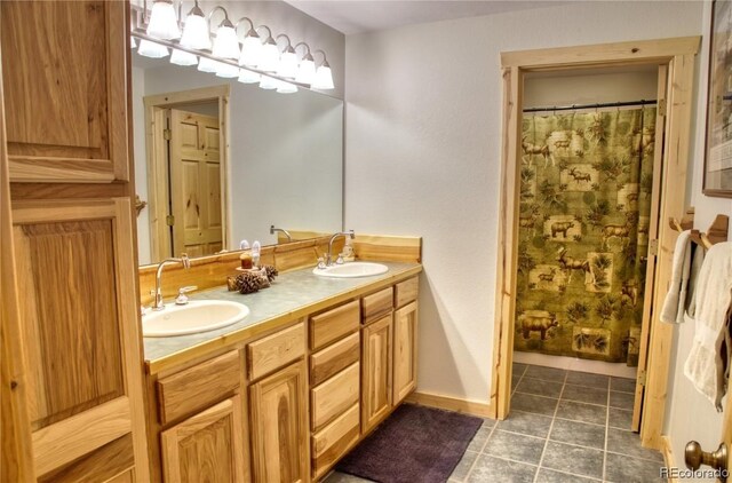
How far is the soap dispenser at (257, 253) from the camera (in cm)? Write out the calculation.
Endpoints: (257, 240), (255, 267)
Actual span ≈ 13.1 cm
Span in pixels = √((257 - 255)² + (267 - 240)²) = 27 px
Focal length ≈ 500 px
Depth = focal length · actual span / span in pixels = 500 · 13.1 / 27 = 242.6 cm
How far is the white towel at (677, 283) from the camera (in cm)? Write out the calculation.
Endpoints: (690, 229), (670, 323)
Actual span ≈ 29.8 cm
Span in pixels = √((690 - 670)² + (323 - 229)²) = 96 px
Depth = focal length · actual span / span in pixels = 500 · 29.8 / 96 = 155.2 cm
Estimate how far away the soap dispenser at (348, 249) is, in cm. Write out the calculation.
Endpoints: (346, 237), (348, 261)
Actual span ≈ 15.2 cm
Span in pixels = √((348 - 346)² + (261 - 237)²) = 24 px
Depth = focal length · actual span / span in pixels = 500 · 15.2 / 24 = 316.7 cm
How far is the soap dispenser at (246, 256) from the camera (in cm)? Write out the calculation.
Endpoints: (244, 239), (247, 269)
Actual span ≈ 14.1 cm
Span in pixels = √((247 - 244)² + (269 - 239)²) = 30 px
Depth = focal length · actual span / span in pixels = 500 · 14.1 / 30 = 235.0 cm
